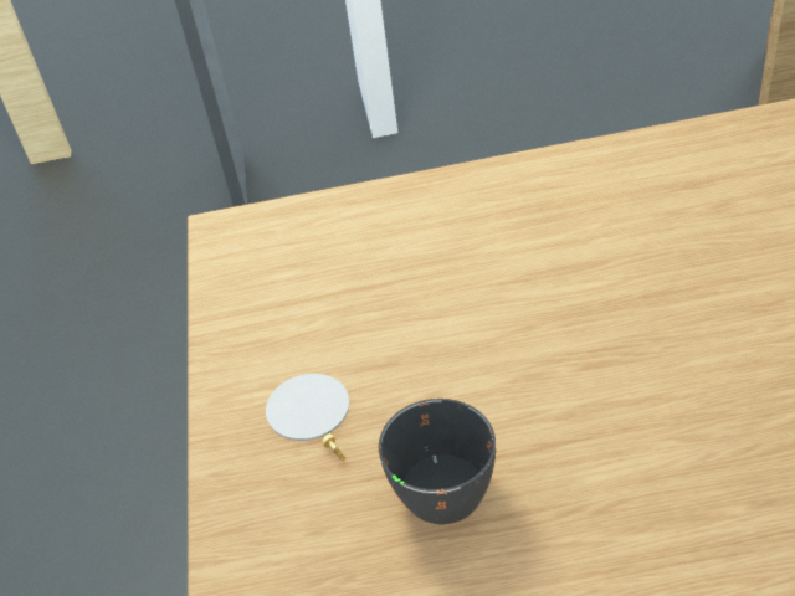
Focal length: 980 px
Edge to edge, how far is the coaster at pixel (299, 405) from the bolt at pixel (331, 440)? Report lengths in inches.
0.5 inches
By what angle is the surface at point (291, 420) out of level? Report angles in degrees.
0 deg
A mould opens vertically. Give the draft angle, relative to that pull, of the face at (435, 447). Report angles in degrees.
18 deg
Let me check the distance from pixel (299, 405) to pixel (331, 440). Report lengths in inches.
2.6 inches
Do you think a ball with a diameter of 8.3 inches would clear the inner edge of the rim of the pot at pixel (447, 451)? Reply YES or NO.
NO
